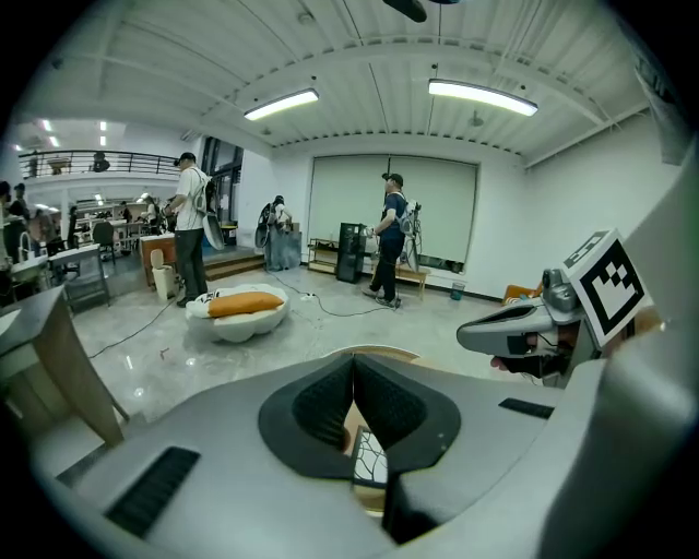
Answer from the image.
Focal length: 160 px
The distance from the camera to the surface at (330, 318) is 1.9m.
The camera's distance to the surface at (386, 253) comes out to 2.2m.
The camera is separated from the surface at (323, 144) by 3.3m.
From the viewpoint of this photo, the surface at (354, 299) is 2.5m away.
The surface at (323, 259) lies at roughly 3.9m from the camera.
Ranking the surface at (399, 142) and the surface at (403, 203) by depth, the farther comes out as the surface at (399, 142).
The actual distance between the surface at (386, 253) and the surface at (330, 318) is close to 1.1m.
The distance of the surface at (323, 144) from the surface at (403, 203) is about 2.9m.
